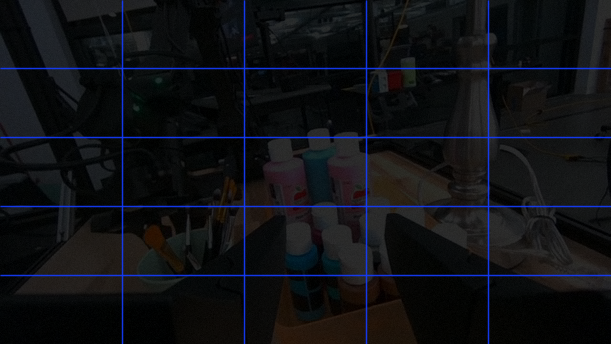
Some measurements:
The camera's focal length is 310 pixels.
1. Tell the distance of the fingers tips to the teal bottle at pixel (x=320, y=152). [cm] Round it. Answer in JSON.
{"answer_cm": 28}
